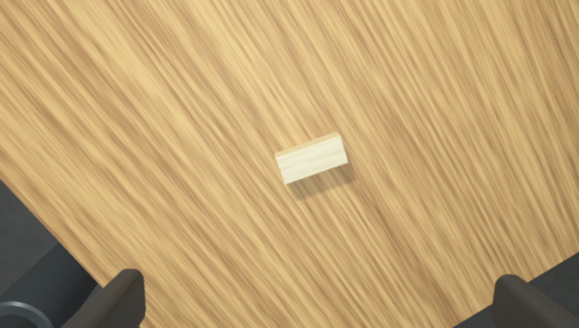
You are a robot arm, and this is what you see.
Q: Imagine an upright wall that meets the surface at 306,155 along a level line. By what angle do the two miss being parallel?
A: around 90°
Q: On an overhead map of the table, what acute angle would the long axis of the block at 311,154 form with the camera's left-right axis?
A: around 18°
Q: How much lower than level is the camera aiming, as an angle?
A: around 74°
